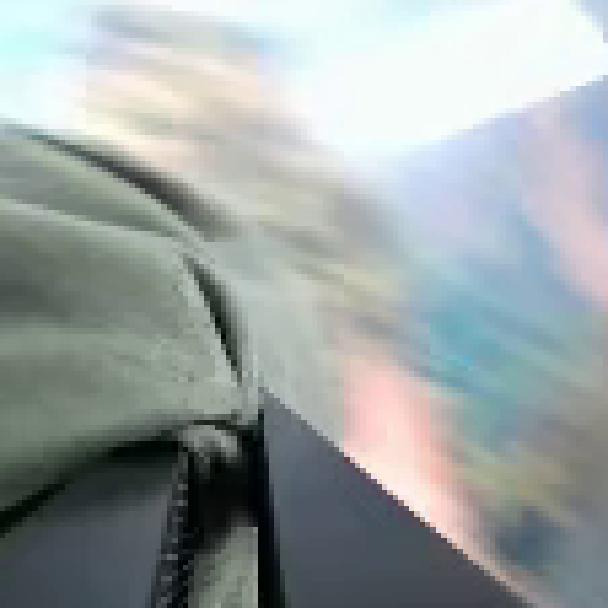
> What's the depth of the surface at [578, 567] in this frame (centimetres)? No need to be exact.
65 cm
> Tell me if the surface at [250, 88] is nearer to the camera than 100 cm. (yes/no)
yes
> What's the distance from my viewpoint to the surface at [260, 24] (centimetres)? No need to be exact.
60 cm
